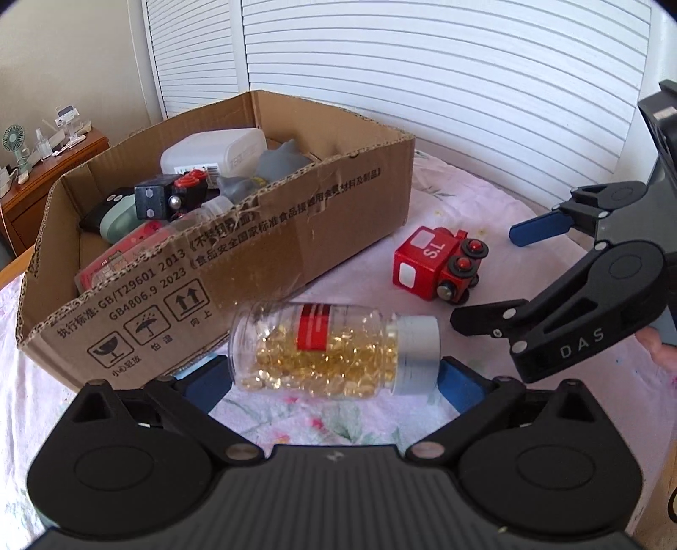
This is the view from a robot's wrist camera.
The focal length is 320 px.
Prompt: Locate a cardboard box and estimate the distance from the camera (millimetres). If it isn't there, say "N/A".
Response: column 237, row 270, 152 millimeters

